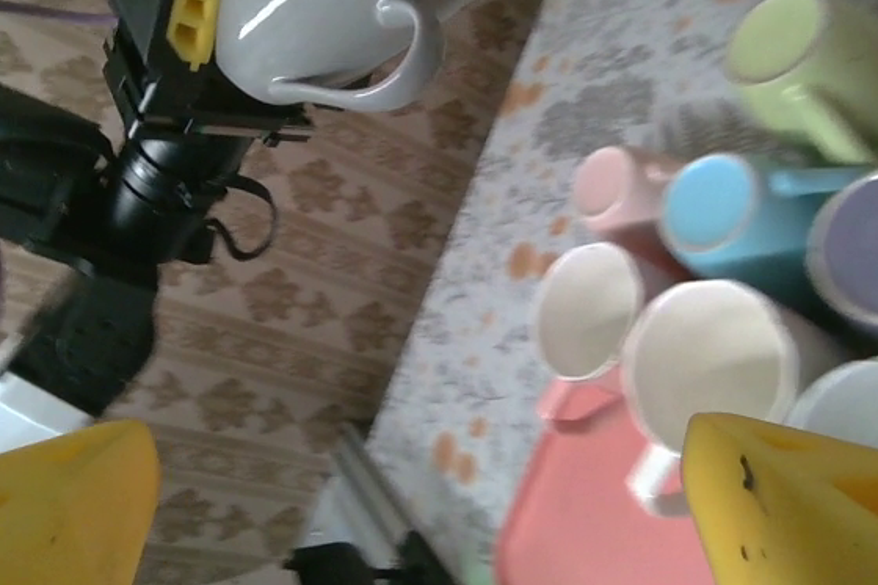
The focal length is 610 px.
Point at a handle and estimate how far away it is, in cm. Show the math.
Pixel: (646, 480)
Edge pixels: (648, 448), (661, 516)
Size in pixels = √((661 - 648)² + (516 - 448)²) = 69 px
True size ≈ 3.3 cm
Distance from the camera = focal length · true size / size in pixels = 610 · 3.3 / 69 = 29.2 cm
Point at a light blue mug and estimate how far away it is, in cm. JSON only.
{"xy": [737, 212], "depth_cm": 30.3}
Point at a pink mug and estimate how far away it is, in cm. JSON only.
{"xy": [621, 181], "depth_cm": 38.1}
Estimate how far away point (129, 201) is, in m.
0.306
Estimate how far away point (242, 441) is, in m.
0.741
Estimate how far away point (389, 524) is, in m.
0.631
